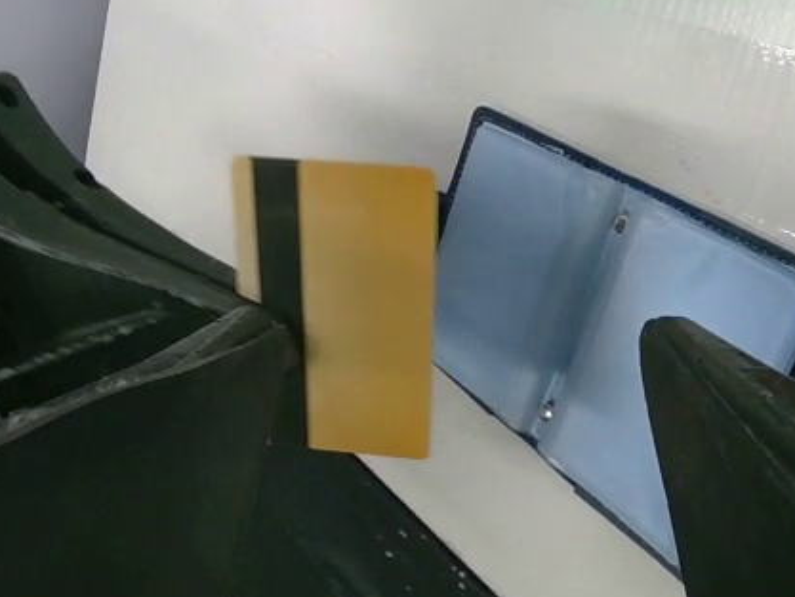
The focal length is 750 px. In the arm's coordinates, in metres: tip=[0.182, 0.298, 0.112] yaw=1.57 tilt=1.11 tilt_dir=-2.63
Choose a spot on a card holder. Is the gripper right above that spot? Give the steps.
Card holder: pixel (563, 252)
Where the gripper would land: (709, 309)
Offset right in the picture ≈ -0.050 m
Offset up in the picture ≈ 0.017 m
Picture right, in the arm's axes = (cos(yaw), sin(yaw)) = (cos(1.57), sin(1.57)) = (0.001, 1.000)
Picture up, in the arm's axes = (-sin(yaw), cos(yaw)) = (-1.000, 0.001)
Move = offset right × picture right + offset up × picture up = -0.050 × (0.001, 1.000) + 0.017 × (-1.000, 0.001) = (-0.017, -0.050) m
Target = tip + move = (0.182, 0.298) + (-0.017, -0.050) = (0.165, 0.248) m
Length of the move = √((-0.017)² + (-0.050)²) = 0.053 m
Lined up (within 0.02 m)? 0.053 ≥ 0.02, so no
